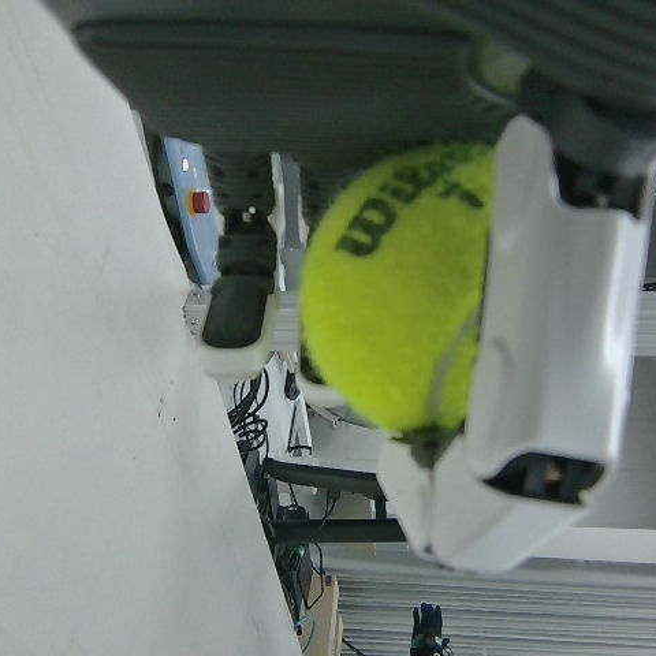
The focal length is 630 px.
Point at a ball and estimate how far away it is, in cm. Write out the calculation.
Position in the image: (394, 272)
Opposite edges: (378, 425), (406, 152)
Size in pixels = sqrt((406 - 378)^2 + (425 - 152)^2) = 274 px
Actual size: about 4.9 cm
Depth = focal length * actual size / size in pixels = 630 * 4.9 / 274 = 11.3 cm
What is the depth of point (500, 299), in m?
0.08
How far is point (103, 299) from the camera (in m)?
0.49
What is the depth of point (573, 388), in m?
0.08
